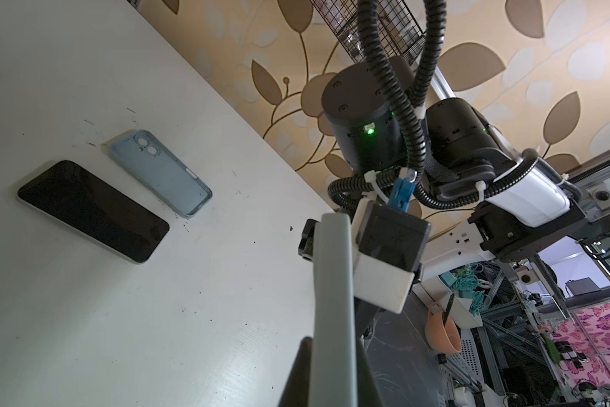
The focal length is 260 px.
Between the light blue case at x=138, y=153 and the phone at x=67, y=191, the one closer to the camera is the phone.
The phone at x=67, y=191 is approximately 6.7 cm in width.
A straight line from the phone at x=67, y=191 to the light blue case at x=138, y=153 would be 11.5 cm long.
